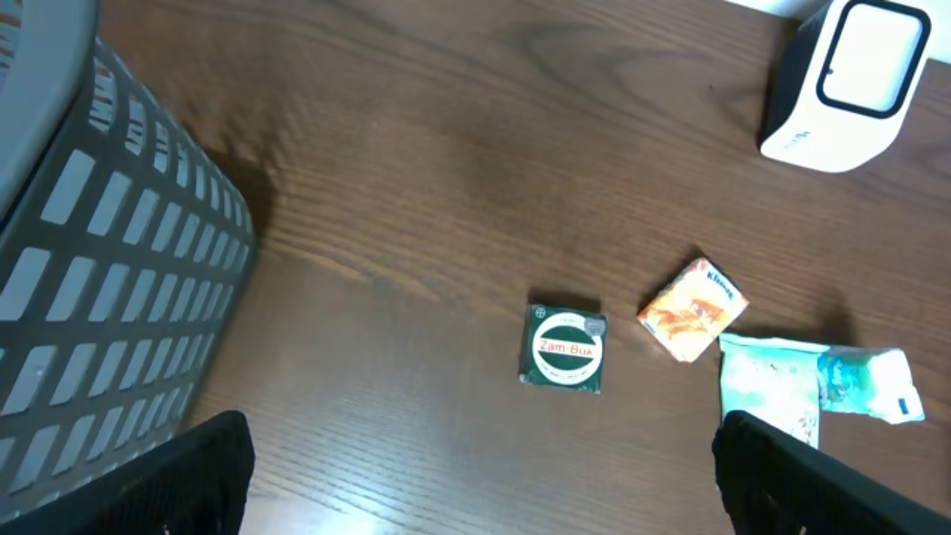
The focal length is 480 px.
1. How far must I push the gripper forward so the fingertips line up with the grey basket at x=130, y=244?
About 12.8 cm.
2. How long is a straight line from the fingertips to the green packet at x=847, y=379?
It's 39.5 cm.
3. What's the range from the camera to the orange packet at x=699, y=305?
Depth: 38.9 cm.
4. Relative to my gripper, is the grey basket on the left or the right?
It's left for the grey basket.
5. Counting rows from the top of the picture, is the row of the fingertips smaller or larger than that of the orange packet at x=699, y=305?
The row number is larger for the fingertips.
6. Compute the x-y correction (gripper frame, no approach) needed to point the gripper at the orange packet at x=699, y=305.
Move the gripper 17.9 cm to the right and 12.6 cm down.
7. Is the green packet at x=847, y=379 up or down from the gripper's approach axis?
In gripper coordinates, pointing straight at the green packet at x=847, y=379 requires the gripper to move down.
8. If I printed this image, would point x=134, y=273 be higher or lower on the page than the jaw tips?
Point x=134, y=273 is higher in the image.
